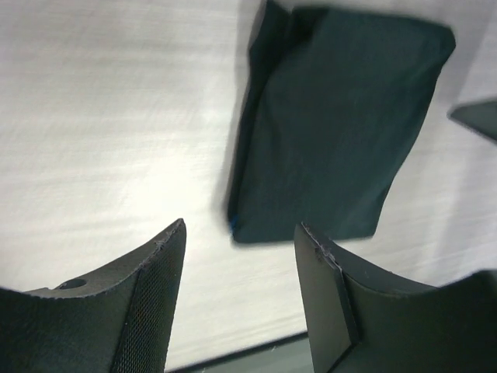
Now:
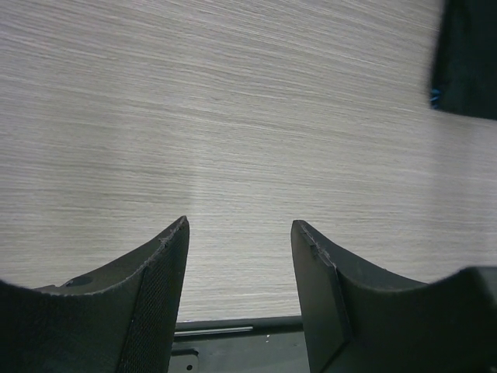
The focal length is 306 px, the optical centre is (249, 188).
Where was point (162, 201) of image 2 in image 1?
hidden
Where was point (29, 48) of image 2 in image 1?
out of view
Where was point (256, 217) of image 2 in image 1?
hidden
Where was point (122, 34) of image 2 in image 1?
out of view
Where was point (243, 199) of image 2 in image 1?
hidden
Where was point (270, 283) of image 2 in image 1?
[199, 337]
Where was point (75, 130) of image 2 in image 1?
out of view
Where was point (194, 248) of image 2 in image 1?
hidden
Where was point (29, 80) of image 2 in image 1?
out of view
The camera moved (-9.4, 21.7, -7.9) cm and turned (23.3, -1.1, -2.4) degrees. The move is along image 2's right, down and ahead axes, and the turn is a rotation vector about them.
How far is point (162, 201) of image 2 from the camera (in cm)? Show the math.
Same point in image 1: hidden, so can't triangulate
Depth ≈ 31.8 cm
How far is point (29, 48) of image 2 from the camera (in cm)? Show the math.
Same point in image 1: out of view, so can't triangulate
Depth ≈ 27.2 cm
